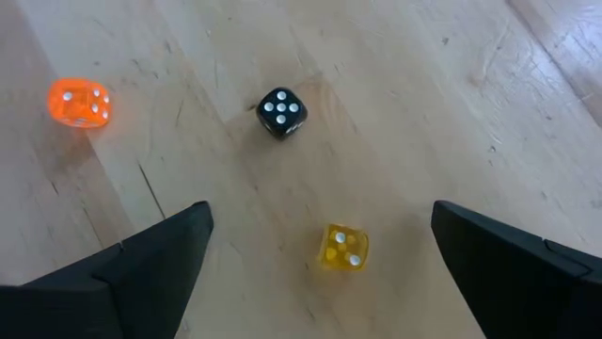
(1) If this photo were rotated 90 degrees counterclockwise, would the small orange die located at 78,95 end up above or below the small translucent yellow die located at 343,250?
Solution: Below.
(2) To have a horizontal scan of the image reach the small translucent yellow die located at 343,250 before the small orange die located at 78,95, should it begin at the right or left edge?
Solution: Right.
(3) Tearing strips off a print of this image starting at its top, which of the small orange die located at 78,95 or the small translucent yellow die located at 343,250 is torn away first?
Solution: The small orange die.
